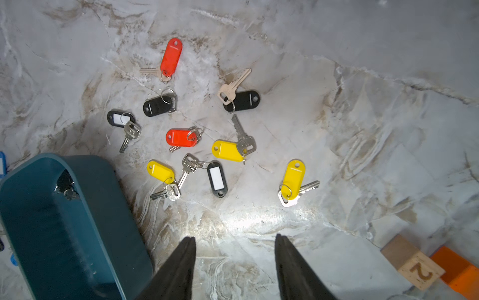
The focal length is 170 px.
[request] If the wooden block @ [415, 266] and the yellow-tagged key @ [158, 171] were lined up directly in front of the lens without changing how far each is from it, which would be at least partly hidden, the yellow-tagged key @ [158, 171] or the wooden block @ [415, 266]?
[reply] The yellow-tagged key.
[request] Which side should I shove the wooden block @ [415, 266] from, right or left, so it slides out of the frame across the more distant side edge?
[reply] Right.
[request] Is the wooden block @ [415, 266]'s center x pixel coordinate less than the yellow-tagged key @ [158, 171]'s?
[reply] No.
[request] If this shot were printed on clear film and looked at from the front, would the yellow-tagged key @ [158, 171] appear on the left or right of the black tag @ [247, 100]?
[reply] Left.
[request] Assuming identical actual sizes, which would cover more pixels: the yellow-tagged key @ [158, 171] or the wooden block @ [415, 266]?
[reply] The wooden block.
